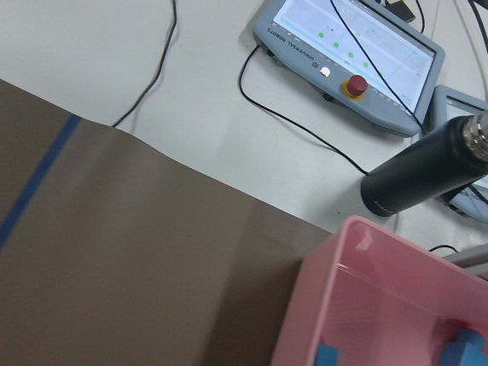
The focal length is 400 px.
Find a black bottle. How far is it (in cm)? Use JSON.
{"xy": [469, 147], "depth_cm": 41.3}
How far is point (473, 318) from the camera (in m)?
0.402
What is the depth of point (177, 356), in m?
0.333
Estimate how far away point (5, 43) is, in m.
0.482
